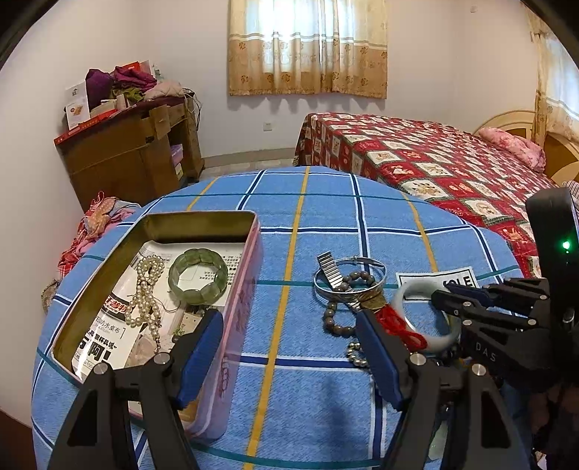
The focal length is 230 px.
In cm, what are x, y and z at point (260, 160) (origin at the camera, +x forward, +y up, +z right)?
(219.4, 74.1, -28.9)

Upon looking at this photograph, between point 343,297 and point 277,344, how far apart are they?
0.066m

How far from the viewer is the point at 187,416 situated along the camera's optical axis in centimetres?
10.6

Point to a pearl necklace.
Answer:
(146, 290)

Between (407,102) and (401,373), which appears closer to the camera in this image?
(401,373)

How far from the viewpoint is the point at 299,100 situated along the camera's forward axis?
1894 mm

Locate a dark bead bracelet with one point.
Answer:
(335, 320)

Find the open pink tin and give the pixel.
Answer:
(245, 294)

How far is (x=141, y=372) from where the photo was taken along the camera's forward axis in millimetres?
58

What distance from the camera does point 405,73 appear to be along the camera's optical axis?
169.3 centimetres

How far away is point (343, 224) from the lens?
270mm

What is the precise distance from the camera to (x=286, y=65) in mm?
1607

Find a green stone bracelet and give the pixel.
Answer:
[197,276]

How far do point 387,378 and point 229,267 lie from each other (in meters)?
0.185

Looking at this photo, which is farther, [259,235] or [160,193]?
[160,193]

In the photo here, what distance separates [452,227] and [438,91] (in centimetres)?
265.3

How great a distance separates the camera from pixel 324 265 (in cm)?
20.9

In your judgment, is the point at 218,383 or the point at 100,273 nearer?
the point at 218,383

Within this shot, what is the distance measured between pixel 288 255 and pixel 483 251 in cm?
23.3

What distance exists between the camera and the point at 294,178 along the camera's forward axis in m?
0.366

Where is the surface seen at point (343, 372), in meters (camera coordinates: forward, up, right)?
(0.138, -0.096, 0.039)

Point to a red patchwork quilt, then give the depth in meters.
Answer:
(435,163), 0.497 meters

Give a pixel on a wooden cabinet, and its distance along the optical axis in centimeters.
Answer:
(137, 152), 88.1 centimeters
